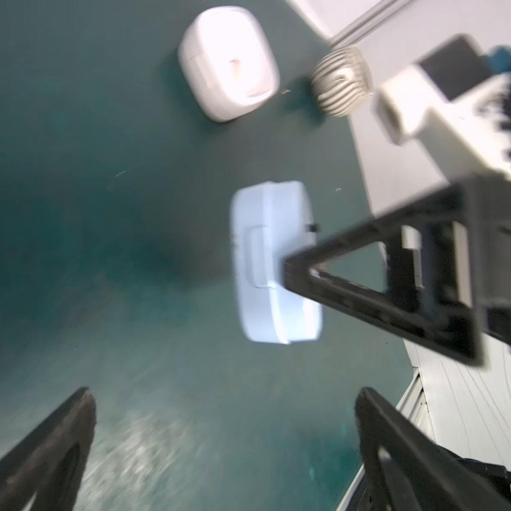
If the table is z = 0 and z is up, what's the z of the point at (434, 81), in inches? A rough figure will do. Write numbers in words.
Seven inches.
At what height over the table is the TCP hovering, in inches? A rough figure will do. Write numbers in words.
Four inches.
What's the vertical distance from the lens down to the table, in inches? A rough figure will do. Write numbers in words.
Seven inches.
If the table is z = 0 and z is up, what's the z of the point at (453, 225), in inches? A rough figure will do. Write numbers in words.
Seven inches.
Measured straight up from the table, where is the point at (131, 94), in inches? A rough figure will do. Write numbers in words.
Zero inches.
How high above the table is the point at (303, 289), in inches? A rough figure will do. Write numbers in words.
Four inches.
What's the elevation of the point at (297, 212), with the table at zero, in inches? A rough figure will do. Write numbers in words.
Four inches.
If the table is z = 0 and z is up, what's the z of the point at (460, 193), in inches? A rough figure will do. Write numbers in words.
Seven inches.
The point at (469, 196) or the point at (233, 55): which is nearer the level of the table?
The point at (233, 55).
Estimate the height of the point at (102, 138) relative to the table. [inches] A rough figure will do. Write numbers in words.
Zero inches.
